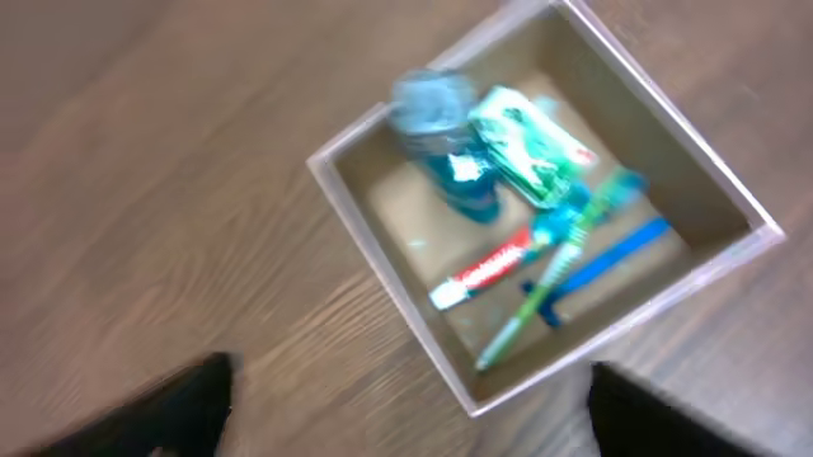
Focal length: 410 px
**Question:** Which gripper-frame move puts the fingers right at the box at (543, 50) in meters? Roughly is fine. Return JSON. Positive means right and up and forward.
**Answer:** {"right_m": 0.10, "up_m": 0.06, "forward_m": 0.27}

**Question:** how far do the fingers have to go forward to get to the bottle at (433, 94)
Use meters. Roughly is fine. Return JSON.
**Answer:** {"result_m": 0.11}

**Question:** Which way, and how far, should the hand shift sideways to be centered on the green packet at (540, 158) in meters? Roughly is fine. Return JSON. Use signs: + is right.
**Answer:** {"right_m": 0.10}

**Question:** What's the vertical misalignment between the gripper heading and the bottle at (433, 94), seen in the wrist cam in meters? Roughly is fine. Return JSON. Use signs: + is up.
**Answer:** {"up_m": 0.05}

**Question:** Q: how far are the fingertips from the green toothbrush at (614, 185) in meters? Roughly is fine. Return JSON.
**Answer:** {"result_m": 0.27}

**Question:** Along the tool's pointing axis, how far past the tip is the green packet at (540, 158) in meters? Roughly is fine. Return JSON.
**Answer:** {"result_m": 0.23}

